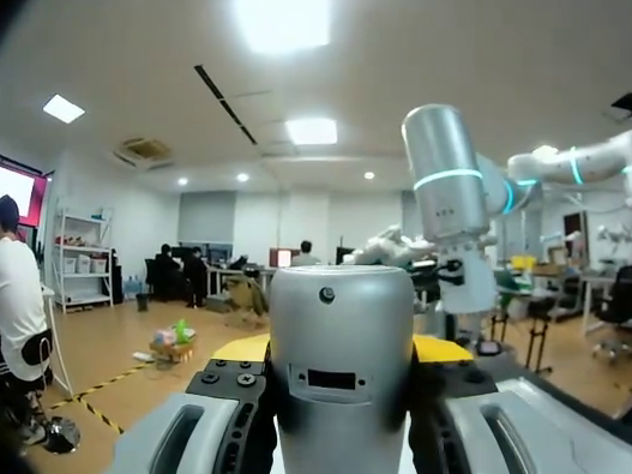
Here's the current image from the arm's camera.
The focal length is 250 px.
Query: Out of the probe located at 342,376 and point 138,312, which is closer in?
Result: probe located at 342,376
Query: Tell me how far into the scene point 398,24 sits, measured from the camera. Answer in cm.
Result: 126
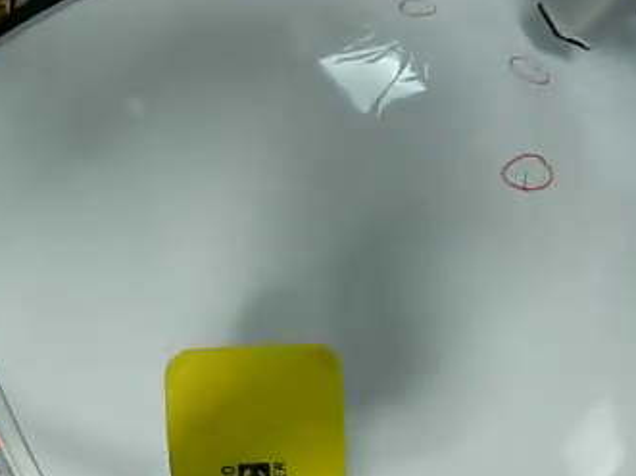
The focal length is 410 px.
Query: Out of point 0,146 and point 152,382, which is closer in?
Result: point 152,382
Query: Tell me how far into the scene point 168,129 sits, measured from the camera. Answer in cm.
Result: 22
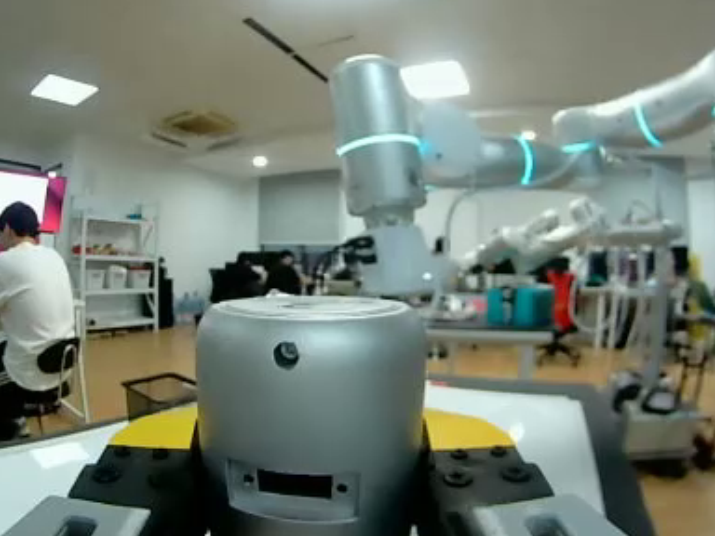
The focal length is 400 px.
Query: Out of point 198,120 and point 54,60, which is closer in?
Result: point 54,60
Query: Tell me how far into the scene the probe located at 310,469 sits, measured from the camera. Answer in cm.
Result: 7
